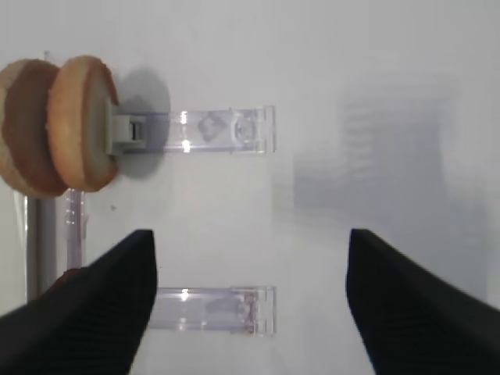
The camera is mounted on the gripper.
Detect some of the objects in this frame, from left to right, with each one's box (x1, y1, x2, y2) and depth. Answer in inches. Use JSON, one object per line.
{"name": "toy burger bun", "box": [0, 59, 67, 198], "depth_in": 9.3}
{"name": "toy burger bun", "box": [48, 56, 118, 192], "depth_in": 9.2}

